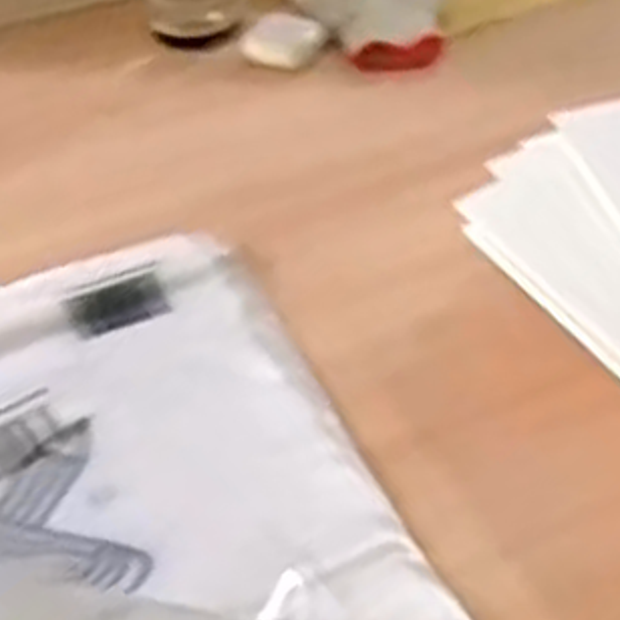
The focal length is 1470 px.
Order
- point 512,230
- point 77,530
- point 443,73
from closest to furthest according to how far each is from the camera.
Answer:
1. point 77,530
2. point 512,230
3. point 443,73

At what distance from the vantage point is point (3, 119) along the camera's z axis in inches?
42.78

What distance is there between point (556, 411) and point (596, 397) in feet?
0.074

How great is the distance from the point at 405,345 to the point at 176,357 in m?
0.127

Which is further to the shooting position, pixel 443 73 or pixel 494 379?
pixel 443 73

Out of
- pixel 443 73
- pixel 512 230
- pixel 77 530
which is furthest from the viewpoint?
pixel 443 73

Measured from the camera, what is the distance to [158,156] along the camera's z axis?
1048 millimetres

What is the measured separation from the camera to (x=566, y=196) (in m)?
0.813

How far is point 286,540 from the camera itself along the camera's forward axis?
0.716 m

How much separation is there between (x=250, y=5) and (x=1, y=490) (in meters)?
0.515

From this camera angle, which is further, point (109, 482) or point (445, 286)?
point (445, 286)

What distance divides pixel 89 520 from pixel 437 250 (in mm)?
259

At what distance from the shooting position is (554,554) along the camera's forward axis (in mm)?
706

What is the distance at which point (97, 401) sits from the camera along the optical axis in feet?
2.611

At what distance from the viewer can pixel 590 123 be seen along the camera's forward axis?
843mm

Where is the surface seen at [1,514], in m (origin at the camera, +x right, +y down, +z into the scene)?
(-0.152, 0.101, 0.746)

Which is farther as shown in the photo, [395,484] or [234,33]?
[234,33]

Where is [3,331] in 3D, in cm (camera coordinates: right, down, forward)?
(-17.1, 1.2, 83.8)

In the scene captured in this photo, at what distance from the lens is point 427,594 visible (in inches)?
26.94

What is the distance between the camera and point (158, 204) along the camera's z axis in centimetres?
101.7

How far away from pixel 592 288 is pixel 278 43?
417 mm

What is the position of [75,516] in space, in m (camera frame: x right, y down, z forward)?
(-0.115, 0.102, 0.740)

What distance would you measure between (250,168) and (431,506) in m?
0.356
